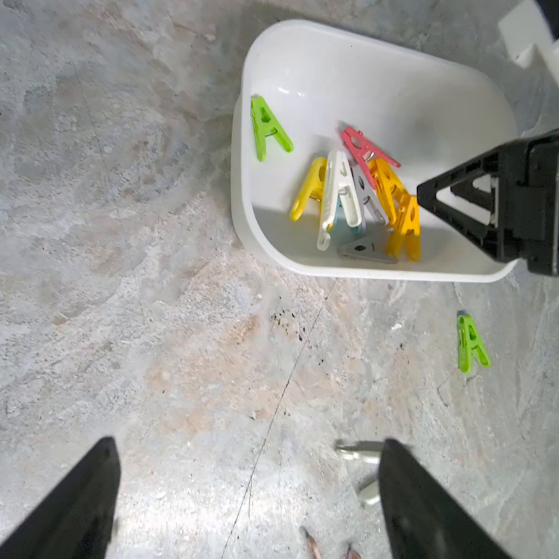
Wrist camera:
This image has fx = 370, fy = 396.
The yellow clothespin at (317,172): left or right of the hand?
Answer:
right
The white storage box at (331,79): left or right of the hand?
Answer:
right
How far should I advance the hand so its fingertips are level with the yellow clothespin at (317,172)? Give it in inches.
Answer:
9.4 in
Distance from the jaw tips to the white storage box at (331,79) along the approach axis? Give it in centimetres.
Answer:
27.4 cm
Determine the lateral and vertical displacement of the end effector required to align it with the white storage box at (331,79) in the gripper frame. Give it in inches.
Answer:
right 2.7 in and up 2.4 in
